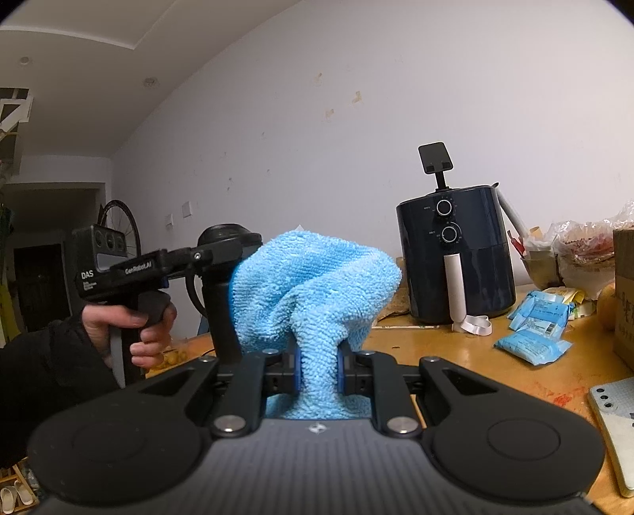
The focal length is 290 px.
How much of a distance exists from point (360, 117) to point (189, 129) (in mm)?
1165

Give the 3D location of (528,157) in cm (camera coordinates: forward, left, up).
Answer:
(77.6, -75.2, 38.6)

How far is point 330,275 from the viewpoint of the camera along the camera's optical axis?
0.127 metres

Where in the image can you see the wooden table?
(456, 357)

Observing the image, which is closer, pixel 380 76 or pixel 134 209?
pixel 380 76

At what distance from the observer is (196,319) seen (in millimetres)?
1760

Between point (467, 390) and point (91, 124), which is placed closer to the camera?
point (467, 390)

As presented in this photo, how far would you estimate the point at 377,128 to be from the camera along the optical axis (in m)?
1.057

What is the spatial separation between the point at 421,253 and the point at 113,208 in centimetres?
267.0

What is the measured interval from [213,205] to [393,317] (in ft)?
3.933

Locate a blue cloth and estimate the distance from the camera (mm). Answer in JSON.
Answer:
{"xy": [313, 285], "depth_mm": 123}

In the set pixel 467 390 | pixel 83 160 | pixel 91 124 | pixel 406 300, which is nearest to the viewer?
pixel 467 390

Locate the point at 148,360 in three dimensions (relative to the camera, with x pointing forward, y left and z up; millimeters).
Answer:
(267, 176, -99)

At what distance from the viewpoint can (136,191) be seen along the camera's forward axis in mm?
2052

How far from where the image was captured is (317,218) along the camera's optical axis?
123.8 centimetres

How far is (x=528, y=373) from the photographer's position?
29.1 centimetres

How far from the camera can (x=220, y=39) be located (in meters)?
1.338

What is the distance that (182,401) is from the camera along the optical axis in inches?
2.40

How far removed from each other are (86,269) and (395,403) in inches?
11.69
